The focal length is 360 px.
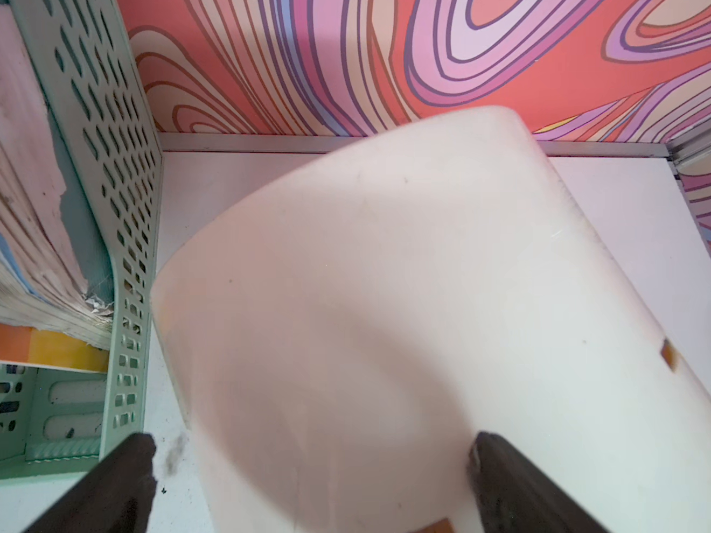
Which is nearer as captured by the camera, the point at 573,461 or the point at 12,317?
the point at 573,461

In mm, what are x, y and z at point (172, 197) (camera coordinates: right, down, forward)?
(-185, -65, 341)

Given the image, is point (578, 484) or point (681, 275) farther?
point (681, 275)

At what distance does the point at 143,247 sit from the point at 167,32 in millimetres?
172

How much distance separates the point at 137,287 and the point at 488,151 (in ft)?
0.86

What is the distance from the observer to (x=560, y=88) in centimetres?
45.7

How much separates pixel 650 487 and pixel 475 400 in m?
0.05

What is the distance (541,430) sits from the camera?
0.11 m

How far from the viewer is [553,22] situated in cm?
36.4

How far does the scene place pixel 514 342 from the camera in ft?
0.37

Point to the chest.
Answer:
[409,297]

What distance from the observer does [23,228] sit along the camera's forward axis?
11.7cm

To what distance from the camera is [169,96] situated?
336 millimetres

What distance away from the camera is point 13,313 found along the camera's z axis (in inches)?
5.24

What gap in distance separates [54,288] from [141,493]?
0.11 m

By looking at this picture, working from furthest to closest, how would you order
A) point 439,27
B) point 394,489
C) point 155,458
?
point 439,27 → point 155,458 → point 394,489

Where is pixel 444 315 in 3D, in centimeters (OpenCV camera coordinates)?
(2.5, 1.3, 11.2)

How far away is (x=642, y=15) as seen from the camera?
380mm
